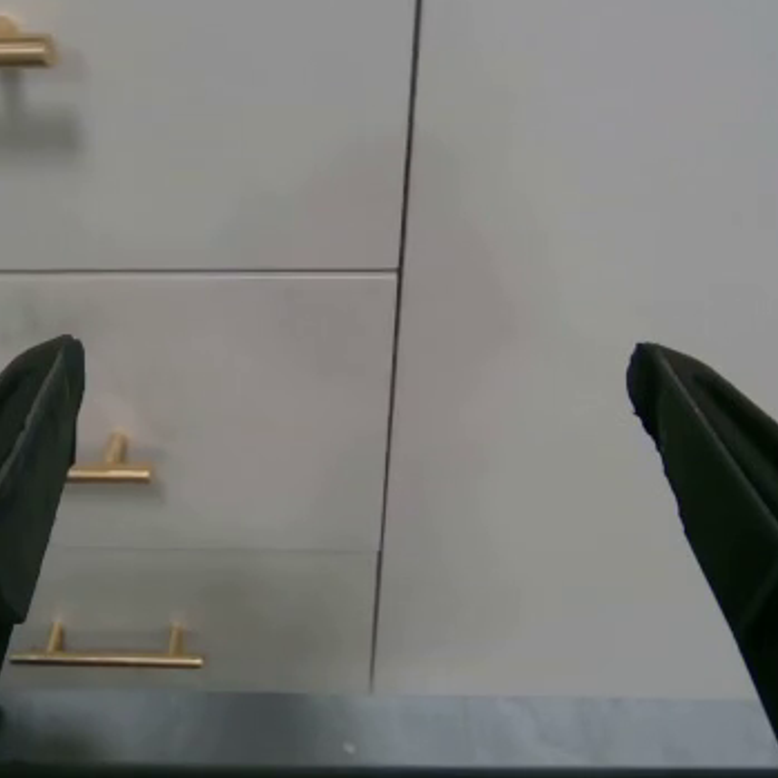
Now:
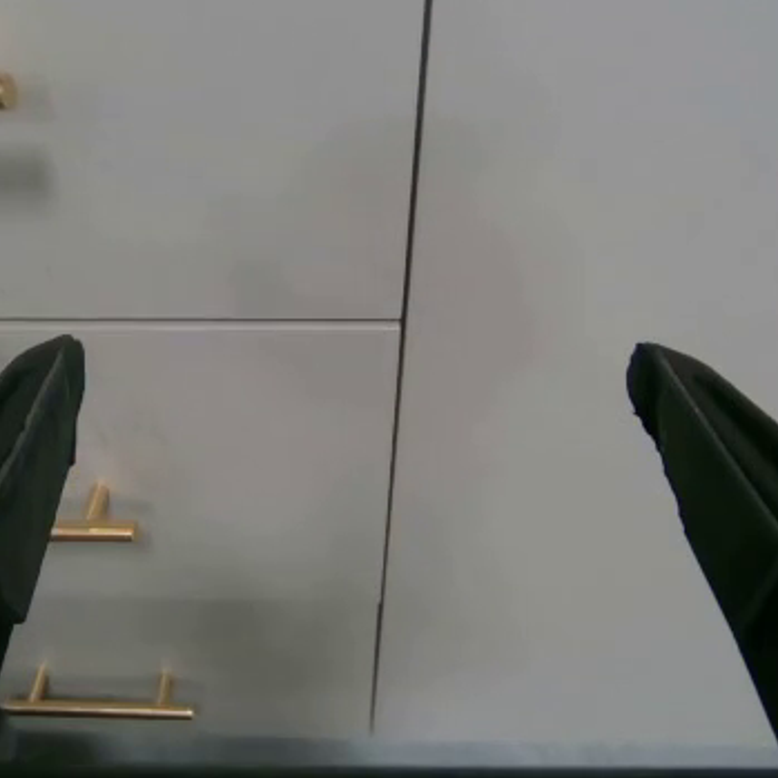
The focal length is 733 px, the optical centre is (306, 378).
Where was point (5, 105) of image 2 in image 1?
[46, 63]
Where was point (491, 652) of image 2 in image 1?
[485, 605]
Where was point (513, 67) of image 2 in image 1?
[498, 34]
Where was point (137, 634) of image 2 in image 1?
[148, 587]
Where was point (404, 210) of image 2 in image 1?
[400, 167]
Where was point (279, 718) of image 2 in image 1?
[283, 675]
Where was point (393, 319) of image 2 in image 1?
[390, 269]
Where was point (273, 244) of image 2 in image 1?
[280, 199]
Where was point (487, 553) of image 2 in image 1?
[479, 504]
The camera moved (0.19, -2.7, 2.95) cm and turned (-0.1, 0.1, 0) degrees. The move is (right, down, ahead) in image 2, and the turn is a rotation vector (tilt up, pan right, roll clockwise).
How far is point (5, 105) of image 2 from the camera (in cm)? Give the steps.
Same point in image 1: (46, 63)
Lens distortion: small
Corrected for the turn = (46, 63) rotated by (0.1, -0.1, 0) degrees = (44, 61)
Disparity in y = 61 - 105 = -44 px
Pixels from centre = 61 - 378 = -317 px
Depth = (focal length × move down - pixels from centre × move ahead) / disparity = (733 × (-2.7) - (-317) × 2.95) / (-44) = (-1979.1 - (-935.15)) / (-44) = -1043.95 / (-44) = 23.7 cm
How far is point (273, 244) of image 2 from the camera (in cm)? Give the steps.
Same point in image 1: (280, 199)
Lens distortion: small
Corrected for the turn = (280, 199) rotated by (0.1, -0.1, 0) degrees = (279, 198)
Disparity in y = 198 - 244 = -46 px
Pixels from centre = 198 - 378 = -180 px
Depth = (focal length × move down - pixels from centre × move ahead) / disparity = (733 × (-2.7) - (-180) × 2.95) / (-46) = (-1979.1 - (-531)) / (-46) = -1448.1 / (-46) = 31.5 cm
